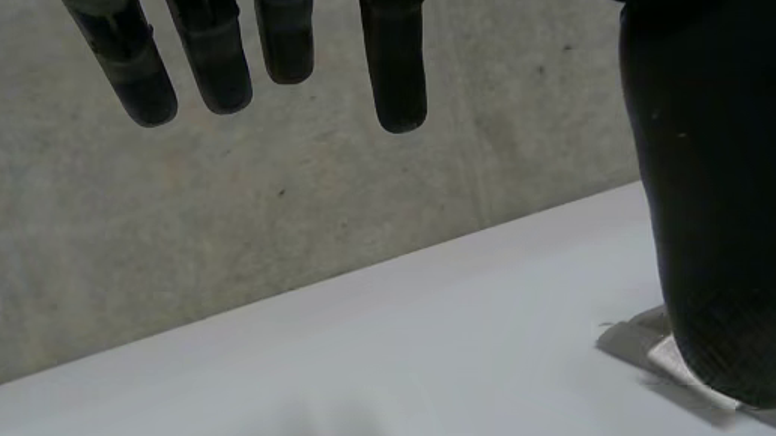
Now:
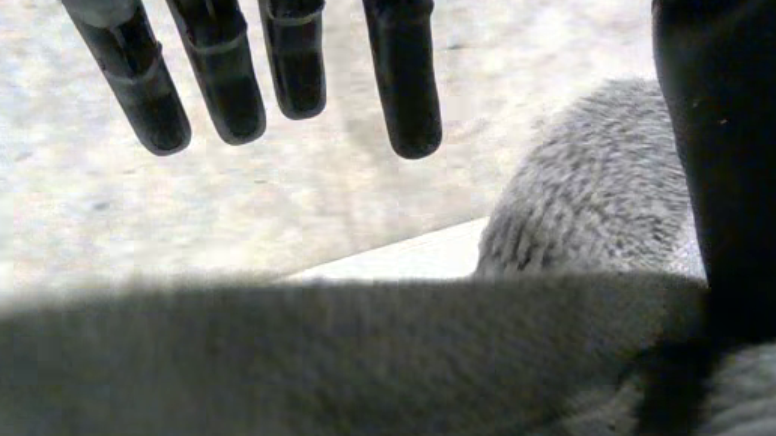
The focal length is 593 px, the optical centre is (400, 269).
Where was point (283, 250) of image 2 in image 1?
[422, 226]
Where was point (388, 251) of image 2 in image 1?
[510, 227]
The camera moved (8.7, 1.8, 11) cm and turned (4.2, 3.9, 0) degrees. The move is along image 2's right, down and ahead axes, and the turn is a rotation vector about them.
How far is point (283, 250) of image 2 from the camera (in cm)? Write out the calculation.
In image 1: (422, 226)
Lens distortion: small
With the camera's turn undone = (422, 226) rotated by (-4.2, -3.9, 0) degrees = (382, 270)
Disparity in x = 382 - 283 = 99 px
Pixels from centre = 382 - 400 = -18 px
Depth = (focal length · move right - pixels from centre · move ahead) / disparity = (593 · 8.7 - (-18) · 11) / 99 = (5159.1 - (-198)) / 99 = 5357.1 / 99 = 54.1 cm
